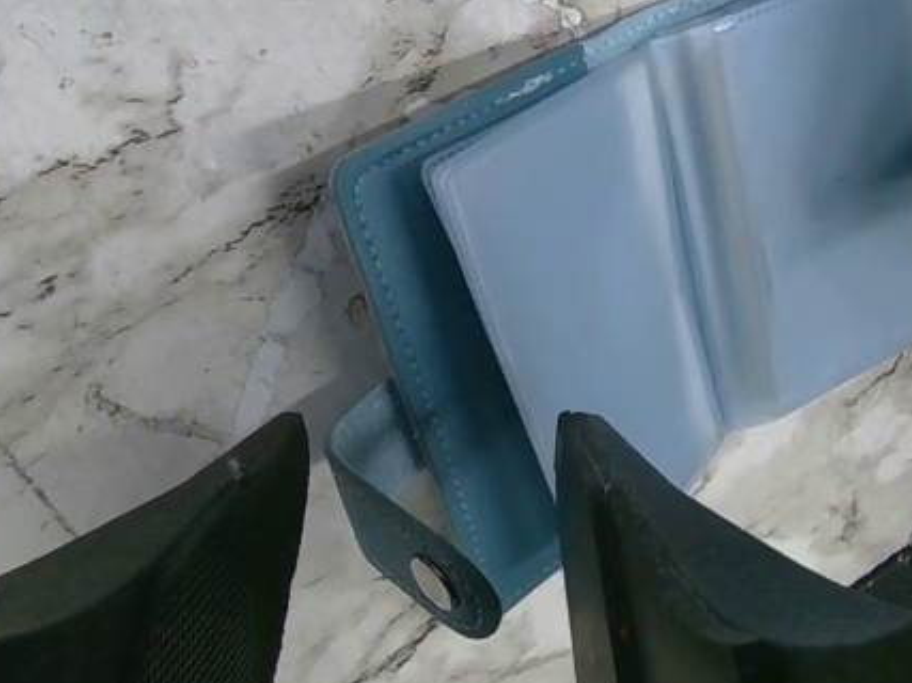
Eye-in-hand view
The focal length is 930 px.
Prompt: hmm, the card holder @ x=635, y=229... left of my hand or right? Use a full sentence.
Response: To line up with the card holder @ x=635, y=229, the gripper must shift right.

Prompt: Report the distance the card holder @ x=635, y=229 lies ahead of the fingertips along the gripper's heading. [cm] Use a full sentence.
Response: Moving straight along its axis, the tool tip reaches the level of the card holder @ x=635, y=229 after 4.9 centimetres.

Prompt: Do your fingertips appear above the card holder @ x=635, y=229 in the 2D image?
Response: No.

